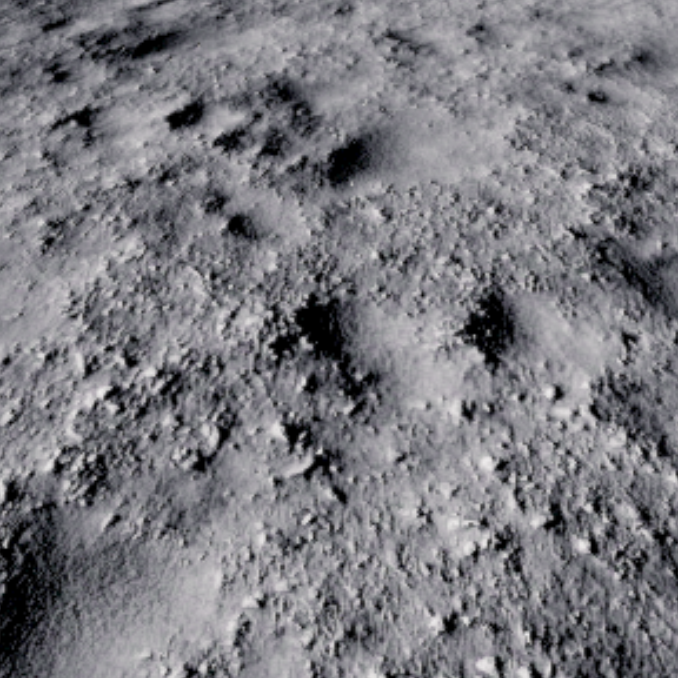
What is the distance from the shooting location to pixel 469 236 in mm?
5593

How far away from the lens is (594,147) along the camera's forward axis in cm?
674

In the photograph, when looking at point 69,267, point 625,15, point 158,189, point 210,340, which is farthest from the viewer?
point 625,15

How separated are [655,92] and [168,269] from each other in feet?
17.6

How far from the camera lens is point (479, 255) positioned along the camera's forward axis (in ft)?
17.7

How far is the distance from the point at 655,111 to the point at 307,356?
4.78 metres

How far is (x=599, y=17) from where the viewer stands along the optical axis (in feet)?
31.7

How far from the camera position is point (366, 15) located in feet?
32.5

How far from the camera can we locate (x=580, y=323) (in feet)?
16.0

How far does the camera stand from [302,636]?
3279 mm

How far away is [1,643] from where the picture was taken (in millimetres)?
3162

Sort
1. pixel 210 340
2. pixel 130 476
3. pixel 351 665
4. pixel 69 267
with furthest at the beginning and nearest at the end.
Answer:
pixel 69 267, pixel 210 340, pixel 130 476, pixel 351 665

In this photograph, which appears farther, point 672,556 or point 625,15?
point 625,15

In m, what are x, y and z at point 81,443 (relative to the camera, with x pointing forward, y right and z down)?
(3.97, -1.37, 0.54)

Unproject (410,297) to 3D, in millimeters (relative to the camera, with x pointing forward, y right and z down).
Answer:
(5016, 443, -296)

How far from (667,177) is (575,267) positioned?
165 cm

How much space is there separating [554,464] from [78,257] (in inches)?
133

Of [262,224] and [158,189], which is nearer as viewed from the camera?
[262,224]

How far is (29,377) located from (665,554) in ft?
10.9

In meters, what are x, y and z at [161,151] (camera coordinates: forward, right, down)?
(6.61, -1.64, -1.73)

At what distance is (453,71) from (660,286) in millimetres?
4005

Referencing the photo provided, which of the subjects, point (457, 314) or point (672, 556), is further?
point (457, 314)

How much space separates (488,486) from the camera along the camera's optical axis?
12.8 feet
